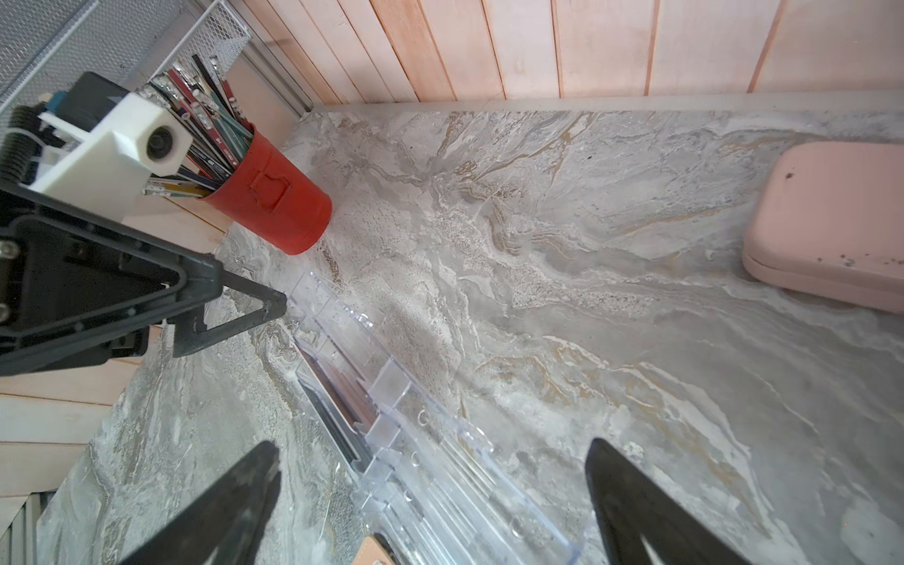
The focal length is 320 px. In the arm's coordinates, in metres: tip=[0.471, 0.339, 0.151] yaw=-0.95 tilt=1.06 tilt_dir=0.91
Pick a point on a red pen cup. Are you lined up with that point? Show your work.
Red pen cup: pixel (271, 196)
Going straight down, the gripper lands at: (533, 468)
Error right in the image ≈ -0.227 m
Error up in the image ≈ 0.243 m
Image right, in the arm's axes = (cos(yaw), sin(yaw)) = (cos(-0.95), sin(-0.95)) = (0.582, -0.813)
Image up, in the arm's axes = (-sin(yaw), cos(yaw)) = (0.813, 0.582)
Move = error right × image right + error up × image up = -0.227 × (0.582, -0.813) + 0.243 × (0.813, 0.582) = (0.065, 0.326) m
New position = tip + move = (0.471, 0.339) + (0.065, 0.326) = (0.536, 0.665) m
Length of the move = √(0.065² + 0.326²) = 0.332 m
Lined up (within 0.02 m)? 0.332 ≥ 0.02, so no
